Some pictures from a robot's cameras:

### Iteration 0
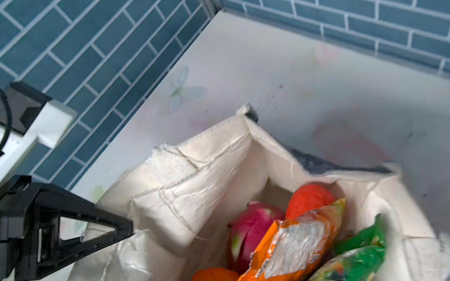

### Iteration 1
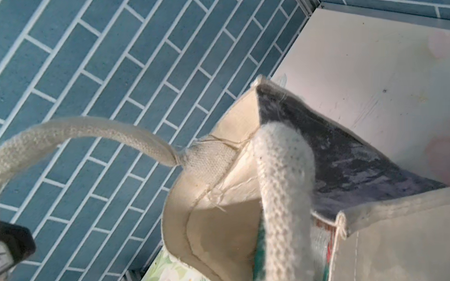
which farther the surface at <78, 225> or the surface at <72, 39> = the surface at <78, 225>
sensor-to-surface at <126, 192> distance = 70.4 cm
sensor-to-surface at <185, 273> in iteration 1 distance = 63.5 cm
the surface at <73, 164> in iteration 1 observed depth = 63.4 cm
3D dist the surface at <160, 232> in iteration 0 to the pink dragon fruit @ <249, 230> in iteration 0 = 10.5 cm
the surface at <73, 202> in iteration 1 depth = 66.1 cm
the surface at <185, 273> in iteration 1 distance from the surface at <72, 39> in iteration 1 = 43.8 cm
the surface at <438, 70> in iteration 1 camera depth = 42.8 cm
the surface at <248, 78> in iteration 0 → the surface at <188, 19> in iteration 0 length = 26.8 cm
